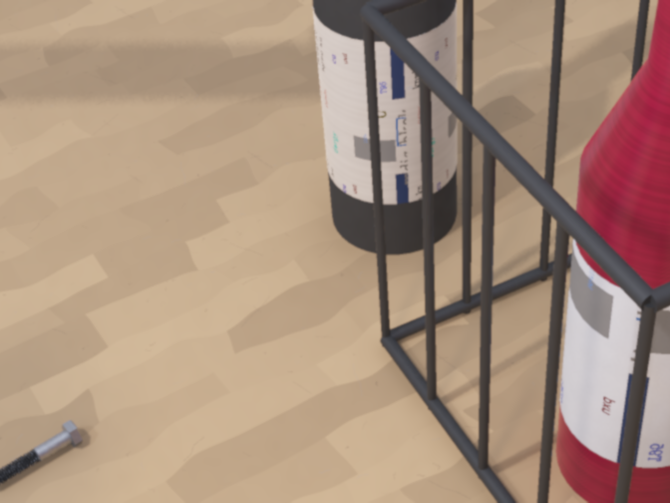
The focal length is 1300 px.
Query: Please estimate how far point (x=440, y=119) lies from the bolt near (x=37, y=454). Use m. Roughly is fine. Just the number.
Result: 0.28
Query: From the viewpoint of this shot, is the bolt near (x=37, y=454) under 0.38 metres away?
Result: No.
Query: How far does point (x=414, y=179) lie from the point of view of this shot? Use m. Roughly is fine. Just the number.
Result: 0.72
